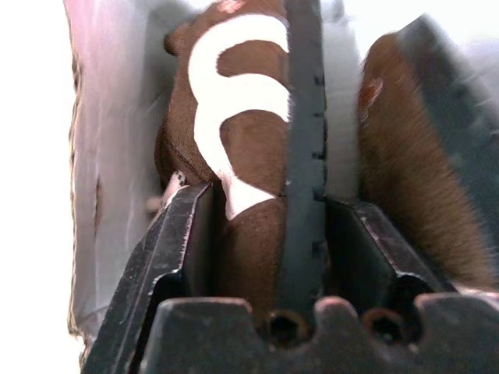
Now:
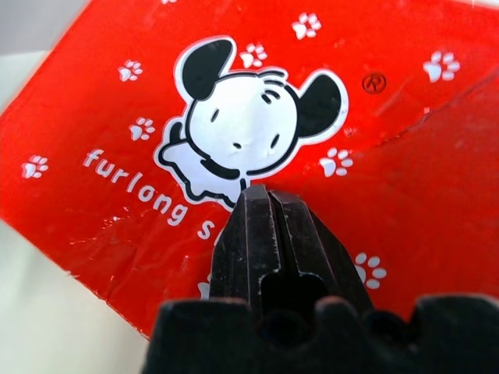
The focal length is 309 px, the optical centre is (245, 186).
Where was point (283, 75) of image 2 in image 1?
out of view
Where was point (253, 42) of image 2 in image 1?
out of view
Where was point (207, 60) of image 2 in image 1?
out of view
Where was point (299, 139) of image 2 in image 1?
out of view
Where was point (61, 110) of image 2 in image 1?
out of view
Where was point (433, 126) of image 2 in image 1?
out of view
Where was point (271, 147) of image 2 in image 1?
out of view
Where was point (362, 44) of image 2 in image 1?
out of view
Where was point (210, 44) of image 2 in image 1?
out of view
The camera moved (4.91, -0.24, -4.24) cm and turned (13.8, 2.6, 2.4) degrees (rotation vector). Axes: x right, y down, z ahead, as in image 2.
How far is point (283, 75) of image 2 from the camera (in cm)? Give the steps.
In image 1: out of view, so can't triangulate
Depth by eye ~ 11.9 cm
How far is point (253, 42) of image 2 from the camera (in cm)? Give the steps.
In image 1: out of view, so can't triangulate
Depth by eye ~ 12.6 cm
